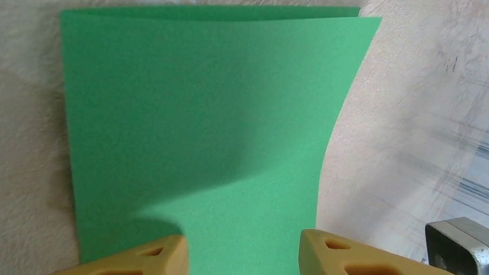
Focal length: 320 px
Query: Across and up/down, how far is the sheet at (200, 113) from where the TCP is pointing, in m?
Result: Left 0.010 m, then up 0.040 m.
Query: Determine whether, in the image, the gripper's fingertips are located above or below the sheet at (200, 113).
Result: Below.
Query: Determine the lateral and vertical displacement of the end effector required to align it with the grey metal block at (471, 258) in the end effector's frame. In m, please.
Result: Right 0.110 m, then down 0.049 m.
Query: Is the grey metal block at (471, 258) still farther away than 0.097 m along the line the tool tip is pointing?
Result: No.
